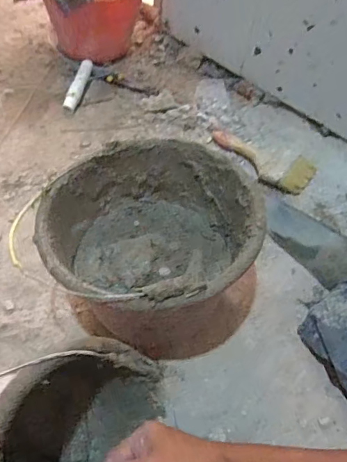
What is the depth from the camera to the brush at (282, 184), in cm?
84.2
